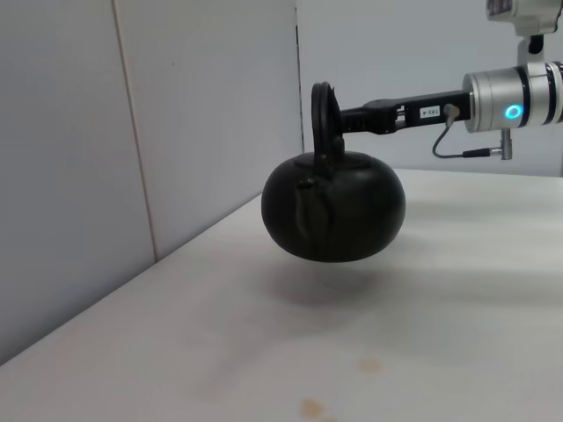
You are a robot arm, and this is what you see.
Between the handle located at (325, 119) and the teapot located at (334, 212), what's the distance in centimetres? 7.7 centimeters
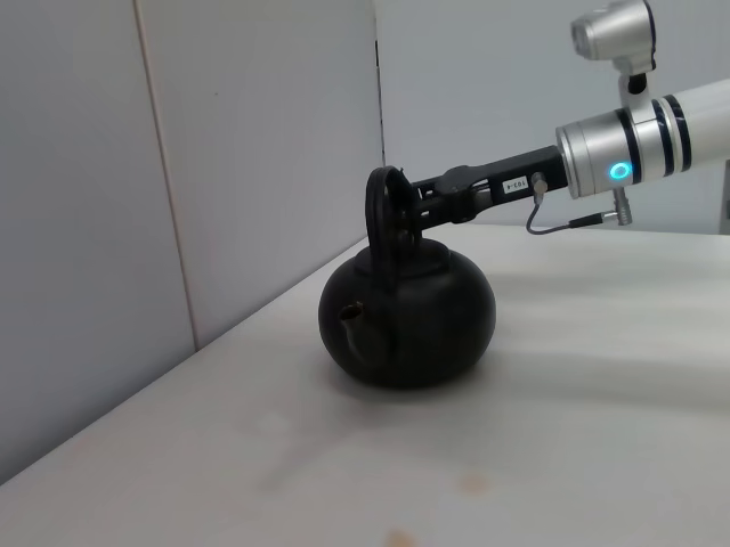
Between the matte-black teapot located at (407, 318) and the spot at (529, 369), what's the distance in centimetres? 11.6 centimeters
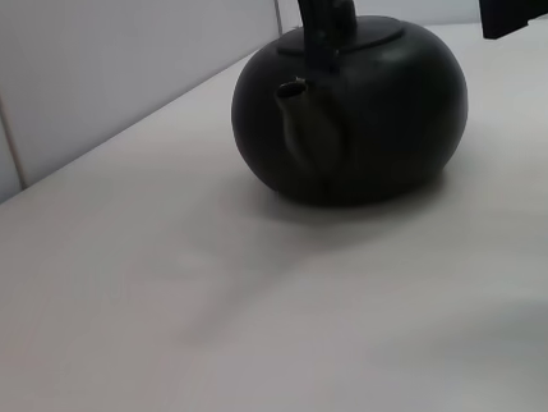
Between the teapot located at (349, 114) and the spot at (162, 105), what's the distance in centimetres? 31.6 centimeters
